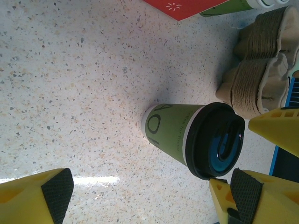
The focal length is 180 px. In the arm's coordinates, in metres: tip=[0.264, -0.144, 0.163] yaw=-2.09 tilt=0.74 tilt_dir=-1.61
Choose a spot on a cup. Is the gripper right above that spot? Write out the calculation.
Cup: at (176, 127)
Where the gripper would land: (70, 124)
Gap right in the picture: about 0.091 m
Gap up in the picture: about -0.001 m
Picture right, in the arm's axes = (cos(yaw), sin(yaw)) = (cos(-2.09), sin(-2.09)) = (-0.496, -0.868)
Picture up, in the arm's axes = (-sin(yaw), cos(yaw)) = (0.868, -0.496)
Move = gap right * picture right + gap up * picture up = 0.091 * (-0.496, -0.868) + (-0.001) * (0.868, -0.496) = (-0.046, -0.078) m
New position = tip + move = (0.264, -0.144) + (-0.046, -0.078) = (0.218, -0.222) m
Length of the move = sqrt((-0.046)^2 + (-0.078)^2) = 0.091 m
Lined up (within 0.02 m)? 0.091 >= 0.02, so no
